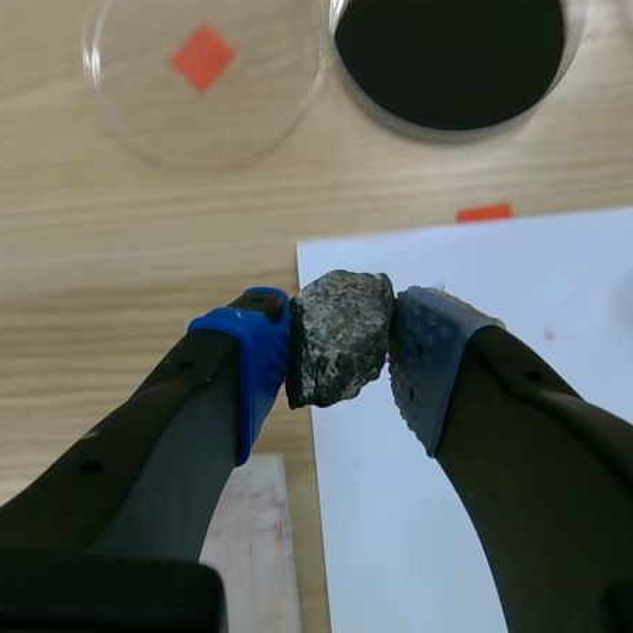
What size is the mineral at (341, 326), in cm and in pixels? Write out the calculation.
True span ≈ 3.2 cm
Edge pixels: (336, 403), (345, 271)
Span in pixels = √((345 - 336)² + (403 - 271)²) = 132 px
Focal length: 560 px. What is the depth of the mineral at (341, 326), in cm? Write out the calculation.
Distance from the camera = focal length × true span / span in pixels = 560 × 3.2 / 132 = 13.6 cm
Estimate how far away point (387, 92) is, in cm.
19.5
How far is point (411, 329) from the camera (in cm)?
12.8
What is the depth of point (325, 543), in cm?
19.8
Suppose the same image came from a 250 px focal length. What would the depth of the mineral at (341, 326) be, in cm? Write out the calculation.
Distance from the camera = focal length × true span / span in pixels = 250 × 3.2 / 132 = 6.1 cm
